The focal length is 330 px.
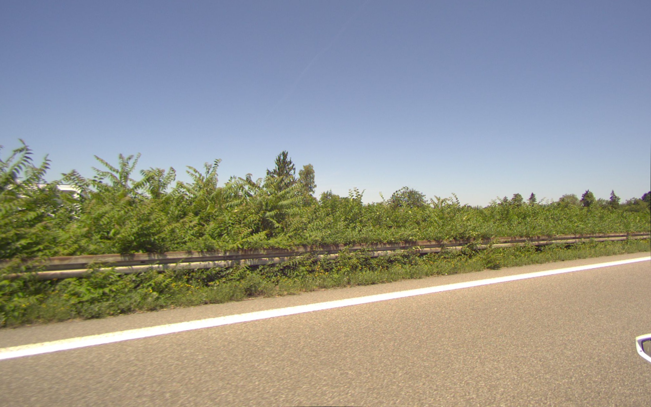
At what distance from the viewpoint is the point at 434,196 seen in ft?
38.4

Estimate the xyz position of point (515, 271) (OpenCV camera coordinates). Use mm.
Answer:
(4356, 1467, 7771)

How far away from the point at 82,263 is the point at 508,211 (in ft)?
40.3

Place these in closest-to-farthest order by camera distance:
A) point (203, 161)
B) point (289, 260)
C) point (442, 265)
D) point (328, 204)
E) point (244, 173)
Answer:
1. point (289, 260)
2. point (244, 173)
3. point (203, 161)
4. point (442, 265)
5. point (328, 204)

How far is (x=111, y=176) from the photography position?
683 centimetres

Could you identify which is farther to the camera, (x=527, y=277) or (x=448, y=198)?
(x=448, y=198)

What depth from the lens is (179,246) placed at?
222 inches

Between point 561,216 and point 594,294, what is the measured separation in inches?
288

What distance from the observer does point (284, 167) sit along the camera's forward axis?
66603 mm

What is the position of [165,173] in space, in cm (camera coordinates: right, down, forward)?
(-320, -62, 659)

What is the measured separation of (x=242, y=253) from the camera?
588 centimetres

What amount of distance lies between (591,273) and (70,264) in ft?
33.5

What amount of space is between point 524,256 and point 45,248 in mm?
10567

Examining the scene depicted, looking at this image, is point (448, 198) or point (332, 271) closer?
point (332, 271)

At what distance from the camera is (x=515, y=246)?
383 inches

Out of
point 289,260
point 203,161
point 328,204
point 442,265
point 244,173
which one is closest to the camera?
point 289,260

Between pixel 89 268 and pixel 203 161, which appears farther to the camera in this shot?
pixel 203 161

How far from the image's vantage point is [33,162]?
5.29 metres

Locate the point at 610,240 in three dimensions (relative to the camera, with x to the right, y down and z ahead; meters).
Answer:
(11.10, 1.31, 13.13)

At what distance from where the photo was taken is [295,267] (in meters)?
6.30

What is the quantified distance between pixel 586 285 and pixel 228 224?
729cm

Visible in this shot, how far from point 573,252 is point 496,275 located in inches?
214

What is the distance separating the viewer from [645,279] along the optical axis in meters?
7.23
